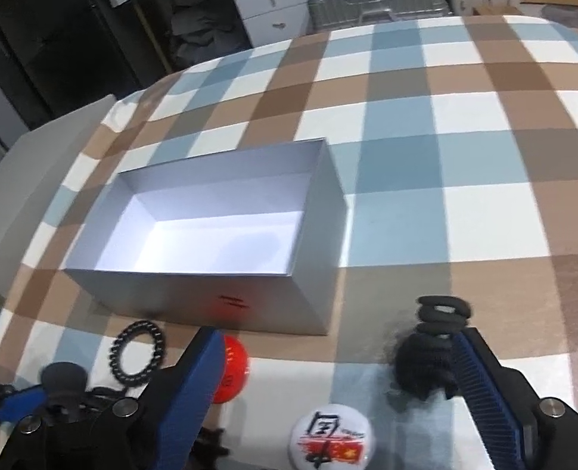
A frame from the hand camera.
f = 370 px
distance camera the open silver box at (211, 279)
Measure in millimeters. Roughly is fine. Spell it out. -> One hundred seventy-seven millimetres.
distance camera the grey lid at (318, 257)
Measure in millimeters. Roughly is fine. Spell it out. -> One hundred ninety-three millimetres.
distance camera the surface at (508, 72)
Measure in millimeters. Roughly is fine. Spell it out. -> Three hundred one millimetres.
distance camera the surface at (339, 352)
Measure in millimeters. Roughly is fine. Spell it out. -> One hundred ninety-five millimetres.
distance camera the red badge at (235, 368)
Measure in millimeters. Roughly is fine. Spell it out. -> Two hundred two millimetres.
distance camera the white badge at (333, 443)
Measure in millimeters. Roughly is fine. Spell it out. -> One hundred fifty-eight millimetres.
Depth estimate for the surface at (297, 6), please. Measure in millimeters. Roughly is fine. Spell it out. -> One thousand three hundred twelve millimetres.
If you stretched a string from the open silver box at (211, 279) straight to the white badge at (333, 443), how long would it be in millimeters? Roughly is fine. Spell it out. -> One hundred millimetres.
